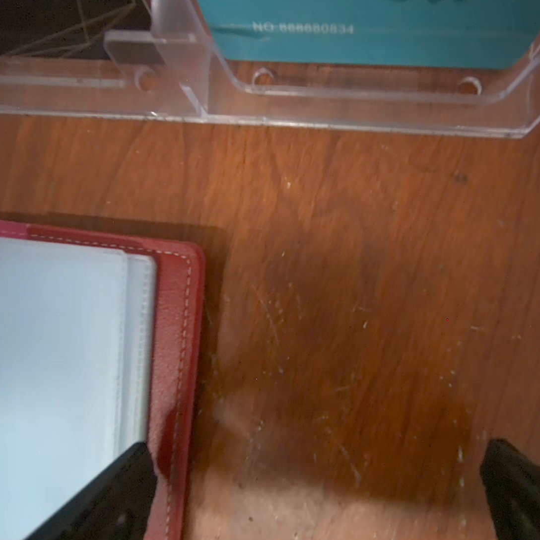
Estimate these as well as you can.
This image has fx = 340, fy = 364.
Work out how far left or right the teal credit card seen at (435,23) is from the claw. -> Should be 3.0 cm to the right.
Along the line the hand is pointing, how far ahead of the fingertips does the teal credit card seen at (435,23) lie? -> About 3.7 cm.
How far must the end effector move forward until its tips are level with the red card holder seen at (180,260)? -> It's 2.7 cm.
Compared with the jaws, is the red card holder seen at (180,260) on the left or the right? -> Left, judging by the image.
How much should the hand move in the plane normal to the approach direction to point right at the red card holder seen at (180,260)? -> Shift 3.9 cm to the left and 4.6 cm up.
